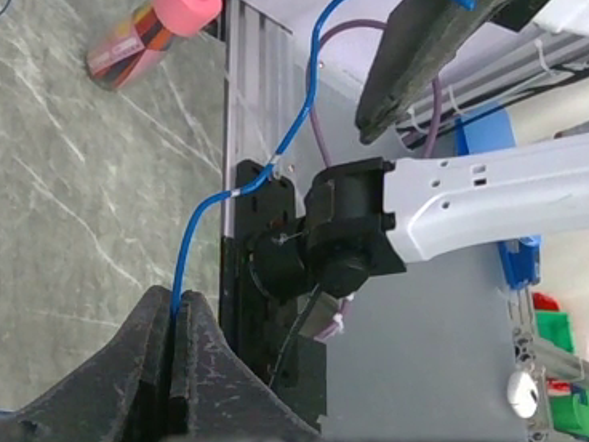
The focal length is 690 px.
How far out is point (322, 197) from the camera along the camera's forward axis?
53.5cm

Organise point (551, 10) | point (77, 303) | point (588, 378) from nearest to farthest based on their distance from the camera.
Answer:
point (551, 10) → point (77, 303) → point (588, 378)

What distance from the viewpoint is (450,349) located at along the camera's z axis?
814 millimetres

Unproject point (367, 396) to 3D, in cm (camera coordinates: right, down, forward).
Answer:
(6.7, 16.7, 67.4)

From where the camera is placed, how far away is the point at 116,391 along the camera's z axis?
87 millimetres

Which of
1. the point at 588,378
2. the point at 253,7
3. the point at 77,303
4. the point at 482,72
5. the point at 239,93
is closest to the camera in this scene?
the point at 77,303

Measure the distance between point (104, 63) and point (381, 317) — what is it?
0.39m

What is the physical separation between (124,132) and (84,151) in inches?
1.80

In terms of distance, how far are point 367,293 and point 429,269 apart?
0.454 ft

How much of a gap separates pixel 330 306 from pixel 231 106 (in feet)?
0.69

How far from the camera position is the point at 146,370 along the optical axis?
0.309 feet

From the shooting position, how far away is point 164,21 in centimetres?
49.2

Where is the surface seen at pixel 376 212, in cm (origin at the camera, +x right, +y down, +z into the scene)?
(5.7, -0.6, 50.8)

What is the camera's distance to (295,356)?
60.3cm

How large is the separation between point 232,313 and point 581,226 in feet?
0.87

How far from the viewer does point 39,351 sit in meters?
0.43

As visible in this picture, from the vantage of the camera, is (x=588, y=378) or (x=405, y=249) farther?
(x=588, y=378)

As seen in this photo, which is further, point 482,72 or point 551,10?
point 482,72

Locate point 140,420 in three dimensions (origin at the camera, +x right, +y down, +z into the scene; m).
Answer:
(-0.018, 0.023, 0.078)

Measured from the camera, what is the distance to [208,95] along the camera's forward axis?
0.64 meters

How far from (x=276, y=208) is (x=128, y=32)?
216 millimetres

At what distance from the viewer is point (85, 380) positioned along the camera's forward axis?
0.09 m

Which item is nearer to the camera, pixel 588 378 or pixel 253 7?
pixel 253 7
